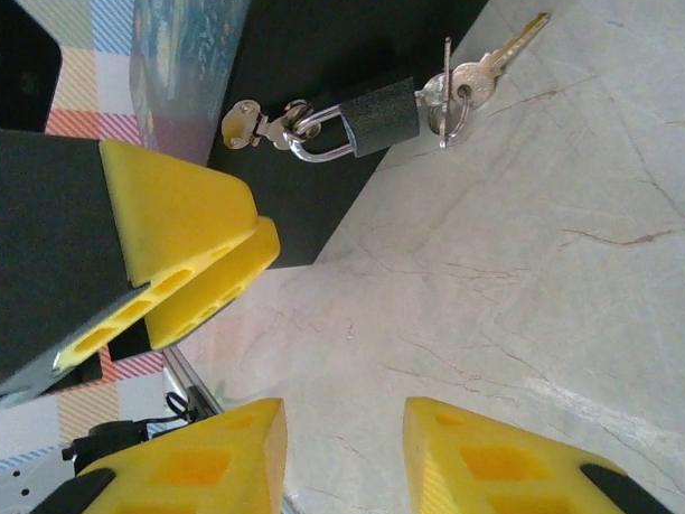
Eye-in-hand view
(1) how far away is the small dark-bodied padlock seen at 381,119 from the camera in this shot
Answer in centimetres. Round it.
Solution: 16 centimetres
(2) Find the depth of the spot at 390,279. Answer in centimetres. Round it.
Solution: 22 centimetres
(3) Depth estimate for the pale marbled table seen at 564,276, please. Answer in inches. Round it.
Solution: 6 inches
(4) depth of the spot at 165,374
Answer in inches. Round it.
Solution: 30 inches
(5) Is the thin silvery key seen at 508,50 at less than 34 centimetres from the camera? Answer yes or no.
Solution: yes
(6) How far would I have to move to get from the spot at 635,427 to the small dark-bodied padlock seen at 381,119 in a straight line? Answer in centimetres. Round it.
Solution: 13 centimetres
